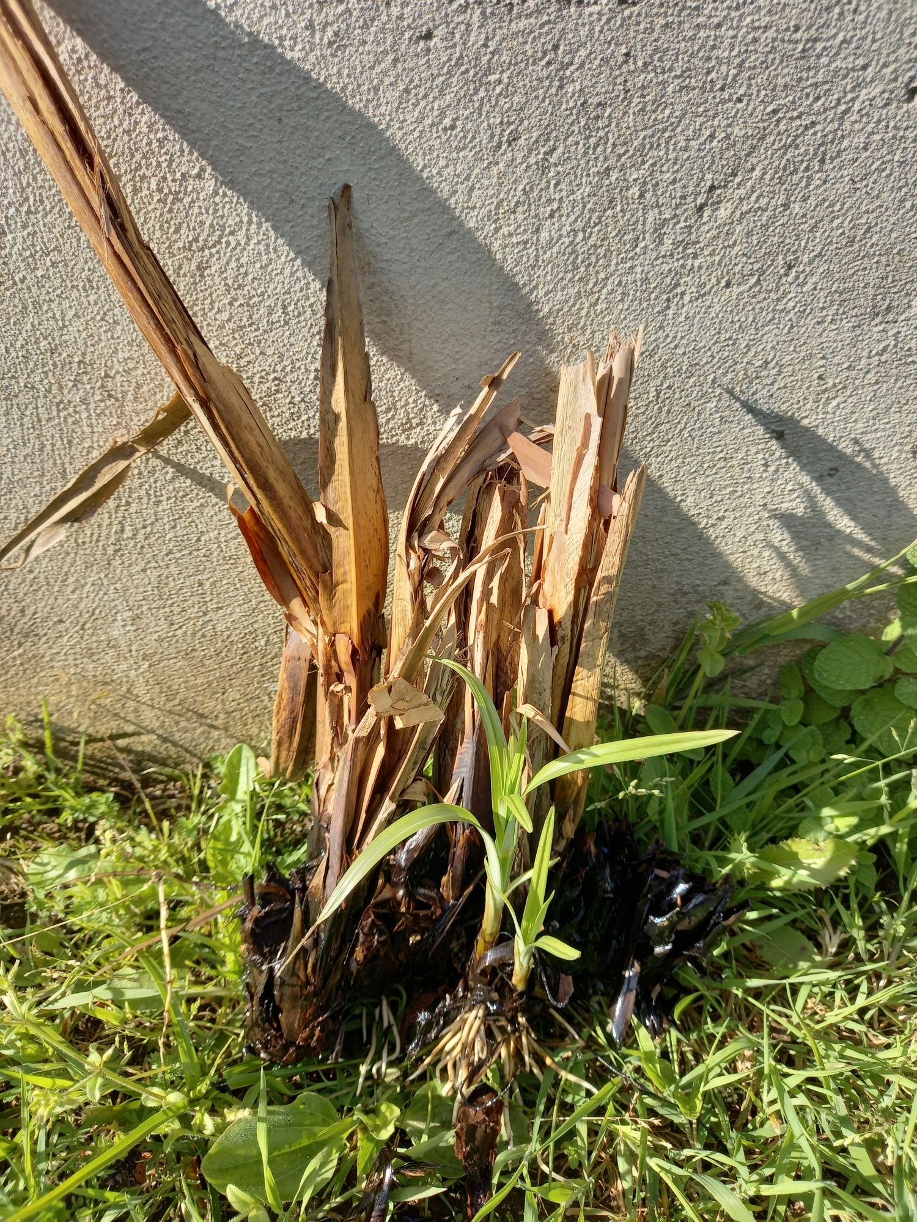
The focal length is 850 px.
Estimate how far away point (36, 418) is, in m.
0.453
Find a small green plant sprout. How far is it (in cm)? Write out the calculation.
Location: (513, 822)
Edges: (315, 921), (733, 731)
Span in the image = sqrt((733 - 315)**2 + (921 - 731)**2) = 459 px
True span ~ 19.6 cm
Distance from the camera = focal length * true span / span in the image = 850 * 19.6 / 459 = 36.3 cm
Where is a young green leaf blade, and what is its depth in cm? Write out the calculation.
Location: (627, 751)
Edges: (529, 781), (735, 729)
Span in the image = sqrt((735 - 529)**2 + (781 - 729)**2) = 212 px
True span ~ 8.7 cm
Distance from the camera = focal length * true span / span in the image = 850 * 8.7 / 212 = 34.9 cm
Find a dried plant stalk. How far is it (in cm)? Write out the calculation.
Location: (351, 480)
Edges: (343, 187), (358, 718)
Span in the image = sqrt((358 - 343)**2 + (718 - 187)**2) = 531 px
True span ~ 26.4 cm
Distance from the camera = focal length * true span / span in the image = 850 * 26.4 / 531 = 42.3 cm
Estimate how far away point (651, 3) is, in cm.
34.8
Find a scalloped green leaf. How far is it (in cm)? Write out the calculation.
Location: (282, 1146)
Edges: (204, 1175), (353, 1122)
Span in the image = sqrt((353 - 204)**2 + (1175 - 1122)**2) = 158 px
True span ~ 7.1 cm
Distance from the camera = focal length * true span / span in the image = 850 * 7.1 / 158 = 38.2 cm
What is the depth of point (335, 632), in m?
0.437
